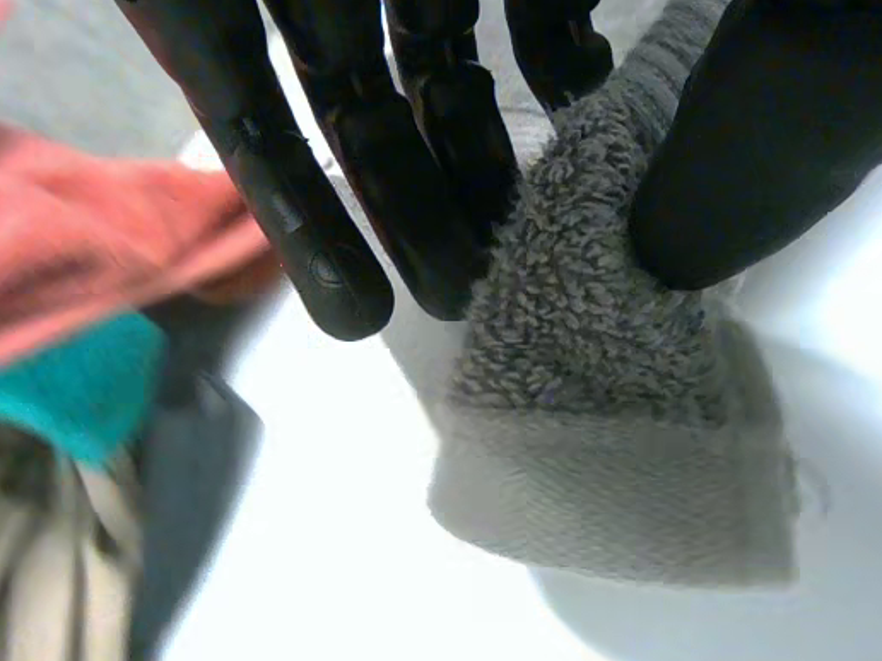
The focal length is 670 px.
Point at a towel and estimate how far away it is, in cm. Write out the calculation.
Location: (79, 393)
Endpoints: (57, 345), (109, 458)
Size in pixels = sqrt((109 - 57)^2 + (458 - 345)^2) = 124 px
Real size: about 4.6 cm
Depth = focal length * real size / size in pixels = 670 * 4.6 / 124 = 24.9 cm
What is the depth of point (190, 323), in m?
0.323
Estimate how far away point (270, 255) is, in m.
0.333
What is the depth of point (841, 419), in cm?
15.8
